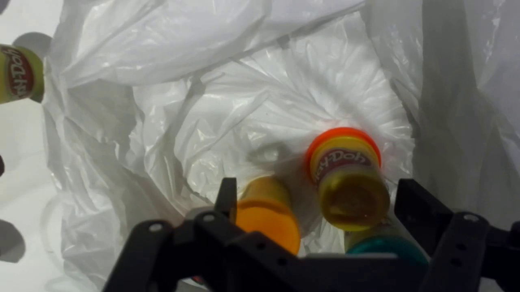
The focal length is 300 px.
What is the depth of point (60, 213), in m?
0.26
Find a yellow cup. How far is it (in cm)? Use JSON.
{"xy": [342, 155], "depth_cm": 17.2}
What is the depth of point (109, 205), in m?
0.19
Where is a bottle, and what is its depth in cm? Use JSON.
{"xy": [20, 62], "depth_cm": 20.8}
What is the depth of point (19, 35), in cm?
21.9
